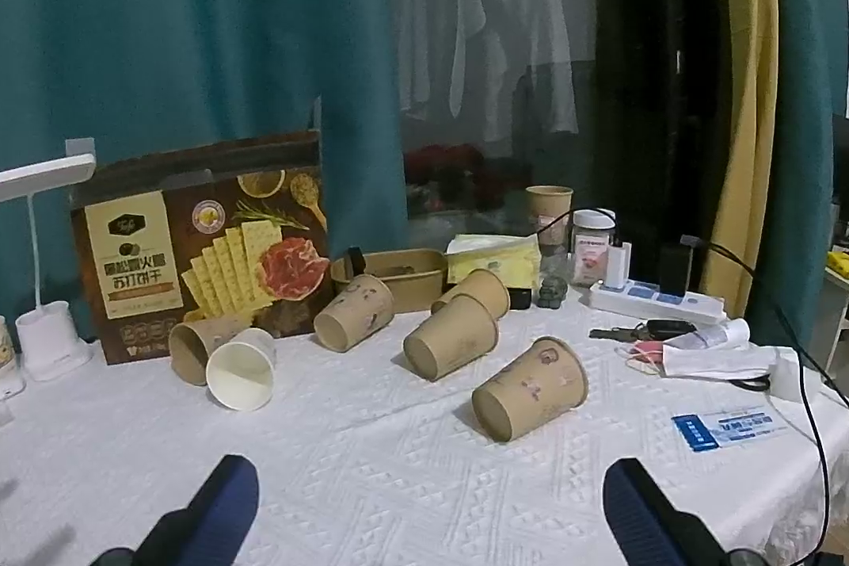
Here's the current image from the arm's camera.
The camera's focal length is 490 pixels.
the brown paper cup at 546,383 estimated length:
10.1 cm
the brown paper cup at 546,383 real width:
6.0 cm
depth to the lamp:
53.7 cm
